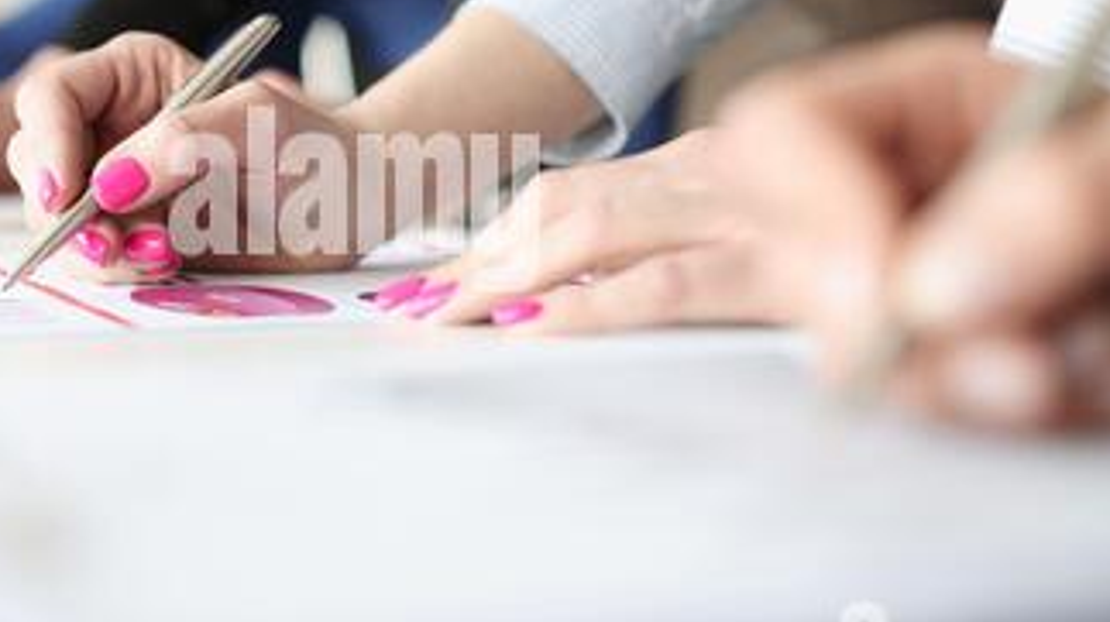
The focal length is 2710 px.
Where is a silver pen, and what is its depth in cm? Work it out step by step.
Position in the image: (180, 101)
Edges: (1, 290), (273, 18)
Size in the image = √((273 − 1)² + (290 − 18)²) = 385 px
Real size ≈ 12.5 cm
Depth = focal length × real size ÷ size in the image = 2710 × 12.5 ÷ 385 = 88.0 cm
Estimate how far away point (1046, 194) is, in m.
0.55
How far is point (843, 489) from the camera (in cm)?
57.2
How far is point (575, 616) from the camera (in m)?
0.54
